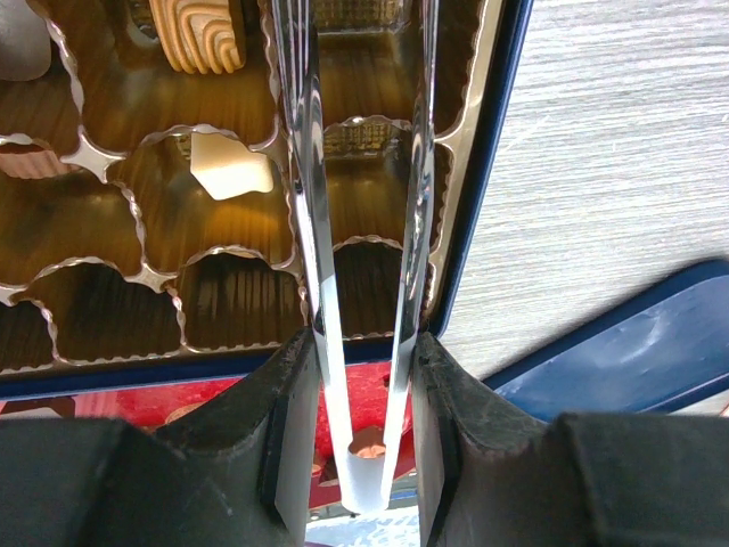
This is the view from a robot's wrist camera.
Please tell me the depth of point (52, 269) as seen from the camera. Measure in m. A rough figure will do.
0.15 meters.

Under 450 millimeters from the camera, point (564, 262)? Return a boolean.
True

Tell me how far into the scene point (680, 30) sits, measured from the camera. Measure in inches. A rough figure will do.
6 inches.

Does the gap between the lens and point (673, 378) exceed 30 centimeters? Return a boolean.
True

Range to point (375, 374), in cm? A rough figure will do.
30 centimeters.

